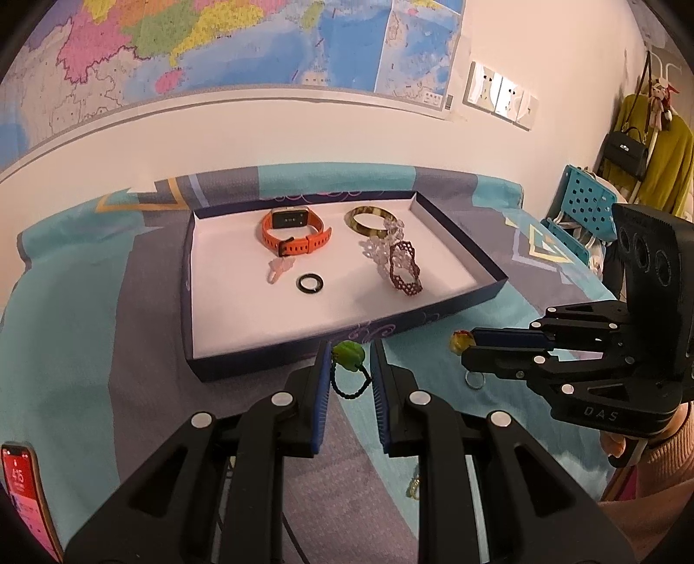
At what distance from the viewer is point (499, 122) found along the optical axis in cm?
41.9

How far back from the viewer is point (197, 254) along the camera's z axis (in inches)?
9.39

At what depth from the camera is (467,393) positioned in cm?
18.1

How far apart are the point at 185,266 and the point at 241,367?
100mm

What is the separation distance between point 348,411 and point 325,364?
0.267 ft

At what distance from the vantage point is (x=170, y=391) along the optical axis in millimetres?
141

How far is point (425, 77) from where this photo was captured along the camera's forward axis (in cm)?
31.5

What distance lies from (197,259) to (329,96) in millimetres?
264

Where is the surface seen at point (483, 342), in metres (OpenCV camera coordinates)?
(0.087, 0.040, 0.154)

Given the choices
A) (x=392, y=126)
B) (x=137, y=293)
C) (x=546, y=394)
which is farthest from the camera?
(x=392, y=126)

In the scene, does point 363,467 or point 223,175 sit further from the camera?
point 223,175

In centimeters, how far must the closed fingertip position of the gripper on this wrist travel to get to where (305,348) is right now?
5.1

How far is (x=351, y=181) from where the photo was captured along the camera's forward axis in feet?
1.236

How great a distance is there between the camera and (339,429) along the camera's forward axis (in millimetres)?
152

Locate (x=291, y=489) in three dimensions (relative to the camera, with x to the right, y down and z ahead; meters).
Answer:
(-0.033, 0.121, 0.117)

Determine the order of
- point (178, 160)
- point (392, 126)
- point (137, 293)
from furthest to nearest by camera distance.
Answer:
1. point (392, 126)
2. point (178, 160)
3. point (137, 293)

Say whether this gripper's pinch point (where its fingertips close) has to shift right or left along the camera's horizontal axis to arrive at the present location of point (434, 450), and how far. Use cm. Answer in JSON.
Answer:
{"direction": "right", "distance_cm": 2.2}

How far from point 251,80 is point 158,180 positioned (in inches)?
6.87

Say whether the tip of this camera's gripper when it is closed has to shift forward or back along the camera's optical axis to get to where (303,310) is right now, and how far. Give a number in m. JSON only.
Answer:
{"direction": "forward", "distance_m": 0.084}

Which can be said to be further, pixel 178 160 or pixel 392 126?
pixel 392 126

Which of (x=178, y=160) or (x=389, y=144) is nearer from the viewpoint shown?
(x=178, y=160)

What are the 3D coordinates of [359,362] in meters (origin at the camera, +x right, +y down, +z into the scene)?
(0.005, 0.039, 0.122)

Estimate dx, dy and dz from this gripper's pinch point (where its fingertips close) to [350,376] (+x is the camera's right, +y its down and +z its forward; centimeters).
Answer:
(0.1, 3.4, 5.1)

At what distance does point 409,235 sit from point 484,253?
9.6 cm

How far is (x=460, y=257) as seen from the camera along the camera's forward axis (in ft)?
0.999

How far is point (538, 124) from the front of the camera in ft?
1.480

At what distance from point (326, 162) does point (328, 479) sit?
14.71 inches
